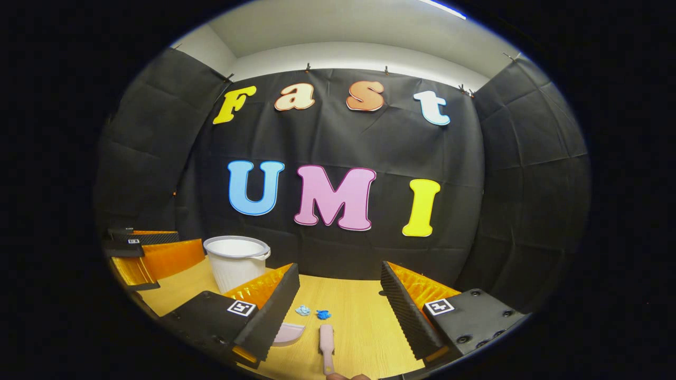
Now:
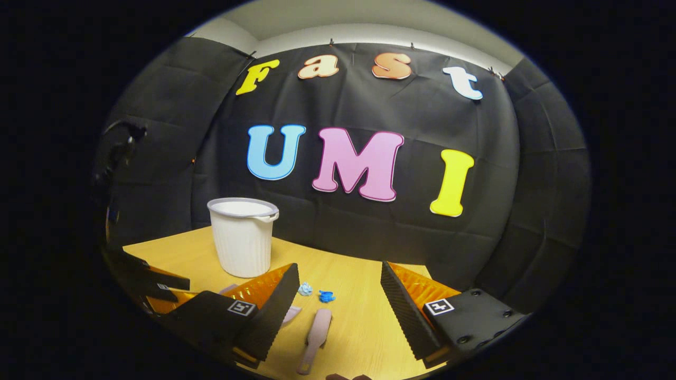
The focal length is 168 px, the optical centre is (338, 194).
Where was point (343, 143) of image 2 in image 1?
[320, 181]
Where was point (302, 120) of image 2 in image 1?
[281, 156]
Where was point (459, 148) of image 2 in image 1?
[426, 176]
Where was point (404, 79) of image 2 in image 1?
[377, 111]
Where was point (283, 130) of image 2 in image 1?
[262, 166]
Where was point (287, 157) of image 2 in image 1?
[268, 193]
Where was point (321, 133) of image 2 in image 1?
[299, 170]
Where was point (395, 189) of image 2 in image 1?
[370, 219]
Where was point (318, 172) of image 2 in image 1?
[299, 208]
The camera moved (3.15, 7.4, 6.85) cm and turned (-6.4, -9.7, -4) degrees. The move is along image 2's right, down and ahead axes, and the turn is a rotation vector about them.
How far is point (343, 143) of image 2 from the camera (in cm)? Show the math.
Same point in image 1: (320, 181)
Lens distortion: too large to triangulate
Depth by eye: about 61.3 cm
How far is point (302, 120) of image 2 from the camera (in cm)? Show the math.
Same point in image 1: (281, 156)
Lens distortion: too large to triangulate
Depth by eye: about 65.0 cm
